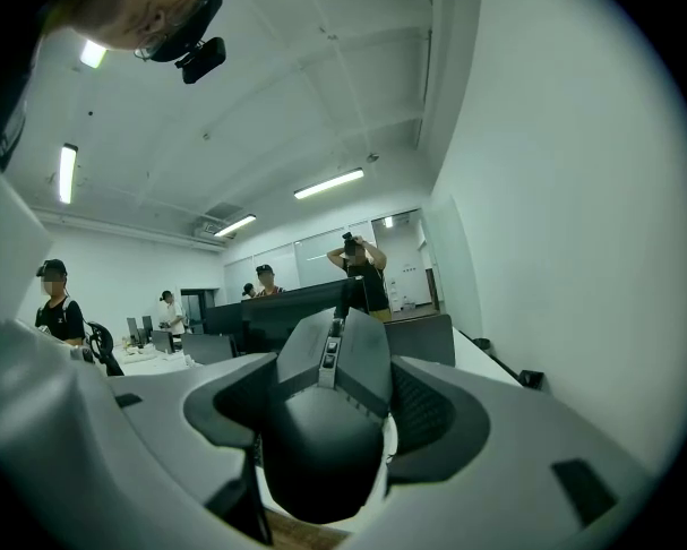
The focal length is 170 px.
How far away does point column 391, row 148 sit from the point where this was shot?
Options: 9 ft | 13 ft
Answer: 9 ft
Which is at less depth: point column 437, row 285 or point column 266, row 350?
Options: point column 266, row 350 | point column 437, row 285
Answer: point column 266, row 350
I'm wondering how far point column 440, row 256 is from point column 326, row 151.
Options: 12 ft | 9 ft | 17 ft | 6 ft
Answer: 9 ft
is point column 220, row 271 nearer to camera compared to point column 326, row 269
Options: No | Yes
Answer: No
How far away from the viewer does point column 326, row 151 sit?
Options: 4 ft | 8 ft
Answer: 8 ft
